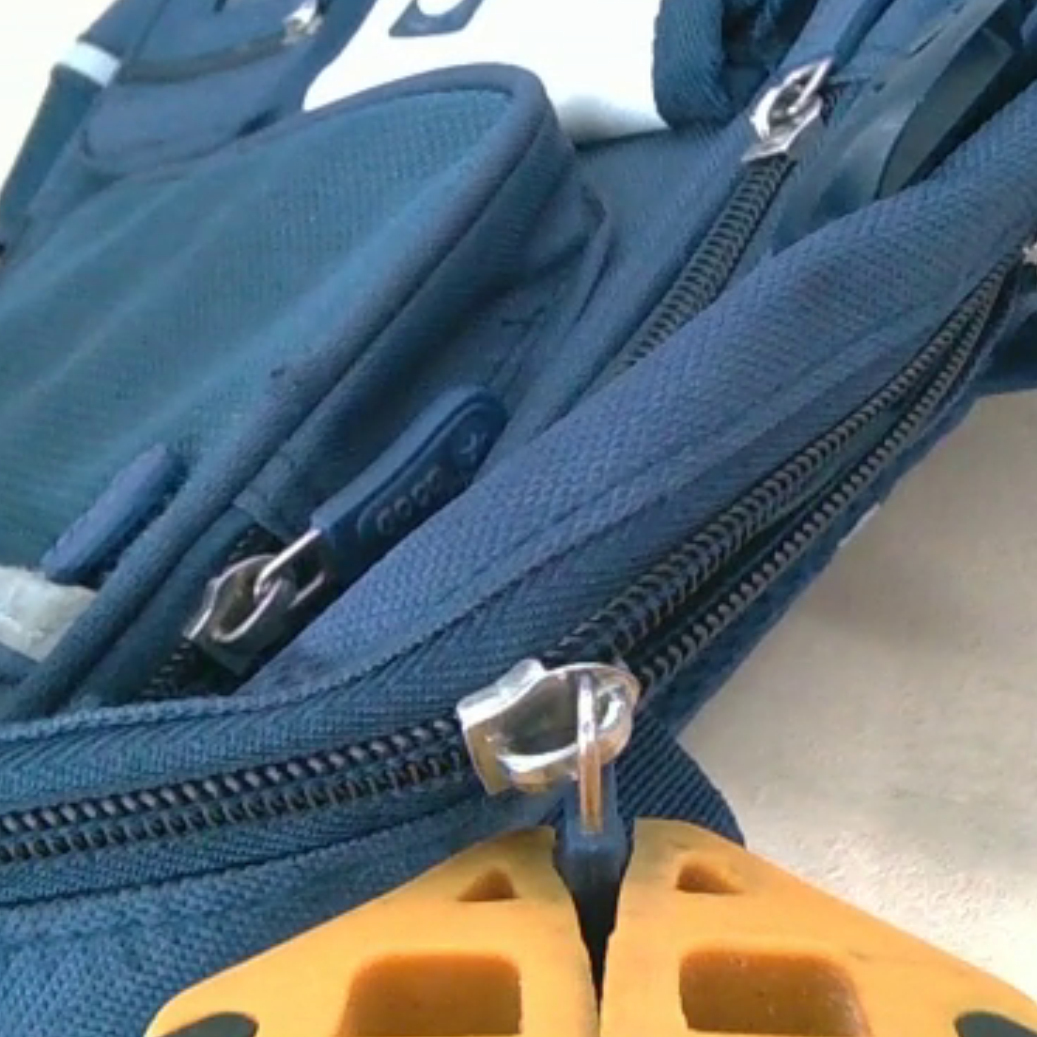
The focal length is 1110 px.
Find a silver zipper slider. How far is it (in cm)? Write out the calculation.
Position in the image: (542, 731)
Edge pixels: (461, 703), (621, 750)
Size in pixels = √((621 − 461)² + (750 − 703)²) = 167 px
Actual size ≈ 1.3 cm
Distance from the camera = focal length × actual size ÷ size in pixels = 1110 × 1.3 ÷ 167 = 8.6 cm
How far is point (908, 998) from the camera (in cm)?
6.5
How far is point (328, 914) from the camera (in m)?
0.091
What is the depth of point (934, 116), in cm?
12.2
